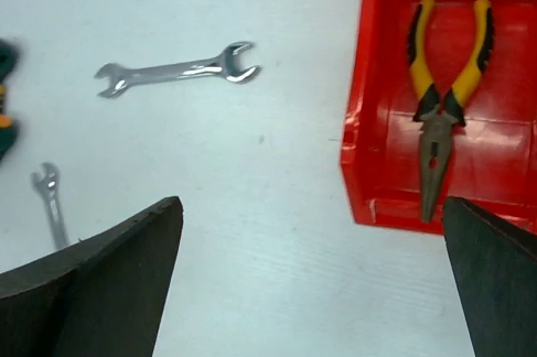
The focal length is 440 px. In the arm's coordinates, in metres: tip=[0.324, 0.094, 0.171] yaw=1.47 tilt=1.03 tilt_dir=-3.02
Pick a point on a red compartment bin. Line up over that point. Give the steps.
Red compartment bin: pixel (513, 151)
Going straight down, the gripper lands at: (386, 205)
Offset right in the picture ≈ 0.080 m
Offset up in the picture ≈ 0.034 m
Picture right, in the arm's axes = (cos(yaw), sin(yaw)) = (cos(1.47), sin(1.47)) = (0.101, 0.995)
Picture up, in the arm's axes = (-sin(yaw), cos(yaw)) = (-0.995, 0.101)
Move = offset right × picture right + offset up × picture up = 0.080 × (0.101, 0.995) + 0.034 × (-0.995, 0.101) = (-0.026, 0.083) m
Goal = tip + move = (0.324, 0.094) + (-0.026, 0.083) = (0.298, 0.177) m
Distance to move = √((-0.026)² + 0.083²) = 0.087 m
Lined up to begin with (within 0.02 m)? 0.087 ≥ 0.02, so no
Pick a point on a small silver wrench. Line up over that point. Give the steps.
Small silver wrench: pixel (44, 184)
Going straight down, the gripper lands at: (386, 205)
Offset right in the picture ≈ -0.347 m
Offset up in the picture ≈ 0.023 m
Picture right, in the arm's axes = (cos(yaw), sin(yaw)) = (cos(1.47), sin(1.47)) = (0.101, 0.995)
Picture up, in the arm's axes = (-sin(yaw), cos(yaw)) = (-0.995, 0.101)
Move = offset right × picture right + offset up × picture up = -0.347 × (0.101, 0.995) + 0.023 × (-0.995, 0.101) = (-0.058, -0.343) m
Goal = tip + move = (0.324, 0.094) + (-0.058, -0.343) = (0.266, -0.249) m
Distance to move = √((-0.058)² + (-0.343)²) = 0.348 m
Lined up to begin with (within 0.02 m)? 0.348 ≥ 0.02, so no
